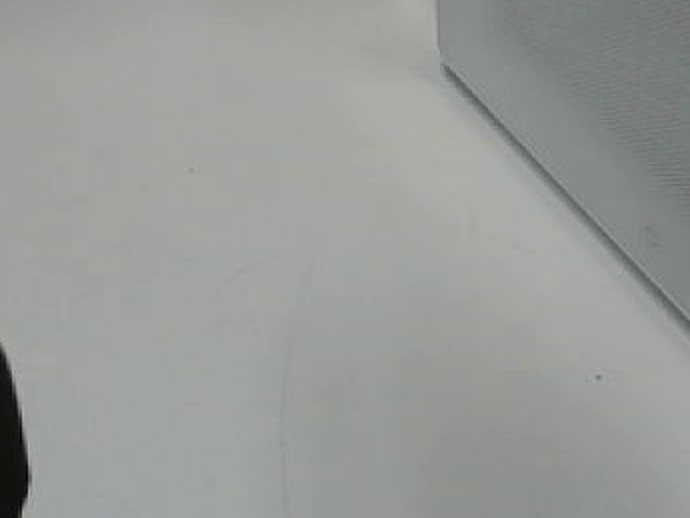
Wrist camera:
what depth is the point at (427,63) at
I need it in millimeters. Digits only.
551
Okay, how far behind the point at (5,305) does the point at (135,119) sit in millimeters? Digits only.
71
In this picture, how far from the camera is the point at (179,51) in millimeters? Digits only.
575
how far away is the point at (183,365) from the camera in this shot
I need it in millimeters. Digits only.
440
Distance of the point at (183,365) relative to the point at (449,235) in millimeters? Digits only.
137
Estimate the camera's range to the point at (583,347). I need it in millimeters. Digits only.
427
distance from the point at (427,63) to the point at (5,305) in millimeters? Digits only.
254
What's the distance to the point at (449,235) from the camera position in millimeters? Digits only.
472
